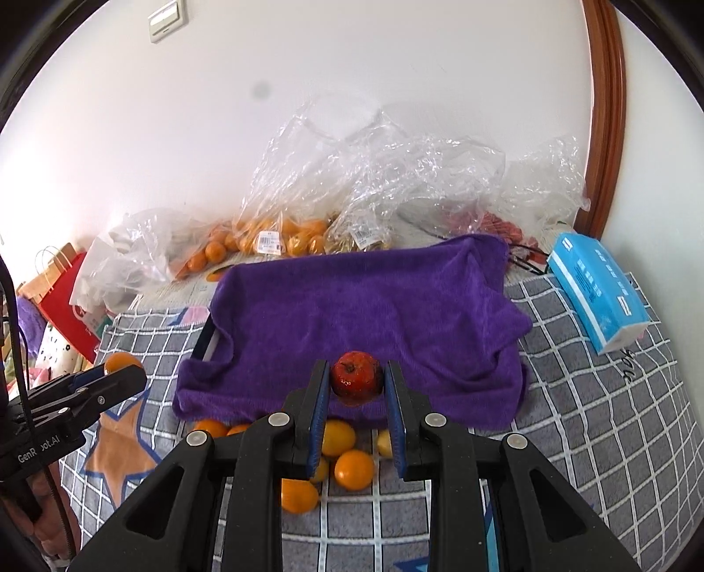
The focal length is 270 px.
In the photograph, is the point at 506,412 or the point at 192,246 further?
the point at 192,246

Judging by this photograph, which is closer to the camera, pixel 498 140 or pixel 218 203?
pixel 498 140

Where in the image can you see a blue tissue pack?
[598,290]

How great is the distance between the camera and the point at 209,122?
35.5cm

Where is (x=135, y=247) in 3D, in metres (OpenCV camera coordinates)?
(-0.339, -0.080, 0.306)

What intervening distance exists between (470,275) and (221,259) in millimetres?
408

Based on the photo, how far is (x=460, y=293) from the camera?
0.307 metres

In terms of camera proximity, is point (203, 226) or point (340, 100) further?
point (203, 226)

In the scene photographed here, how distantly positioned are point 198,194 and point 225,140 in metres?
0.132

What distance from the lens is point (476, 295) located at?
11.14 inches

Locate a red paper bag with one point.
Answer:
(66, 299)

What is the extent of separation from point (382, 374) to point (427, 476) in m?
0.056

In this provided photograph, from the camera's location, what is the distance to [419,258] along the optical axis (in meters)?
0.337

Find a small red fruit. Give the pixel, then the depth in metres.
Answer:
(356, 374), 0.110 metres

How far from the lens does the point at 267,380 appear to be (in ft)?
0.861

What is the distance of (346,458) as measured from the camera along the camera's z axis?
0.596ft

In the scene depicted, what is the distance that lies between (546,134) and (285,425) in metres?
0.569

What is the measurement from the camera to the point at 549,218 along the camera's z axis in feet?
1.206

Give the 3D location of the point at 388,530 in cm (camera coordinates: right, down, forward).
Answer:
(2.4, 17.7, 15.2)

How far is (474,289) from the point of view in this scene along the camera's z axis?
288 mm
